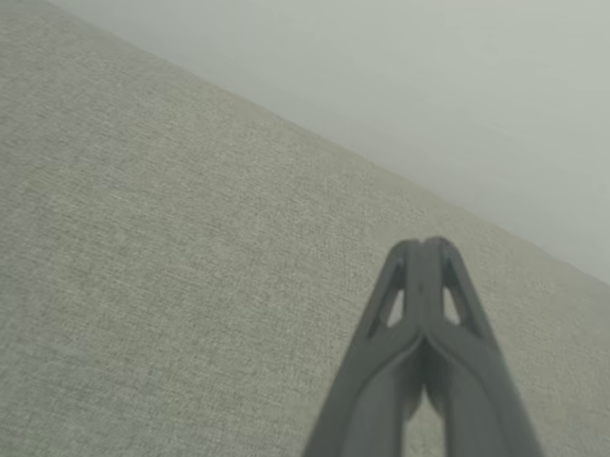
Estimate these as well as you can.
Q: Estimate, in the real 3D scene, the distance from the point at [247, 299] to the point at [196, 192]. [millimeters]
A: Looks like 73 mm.
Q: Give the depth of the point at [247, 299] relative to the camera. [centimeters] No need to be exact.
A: The depth is 27 cm.
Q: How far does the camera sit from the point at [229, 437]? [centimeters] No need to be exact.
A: Close to 21 cm.
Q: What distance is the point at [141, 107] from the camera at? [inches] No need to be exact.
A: Looks like 14 in.
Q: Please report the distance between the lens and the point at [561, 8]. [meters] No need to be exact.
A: The point at [561, 8] sits about 0.52 m away.
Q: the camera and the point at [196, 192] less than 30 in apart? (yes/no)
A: Yes
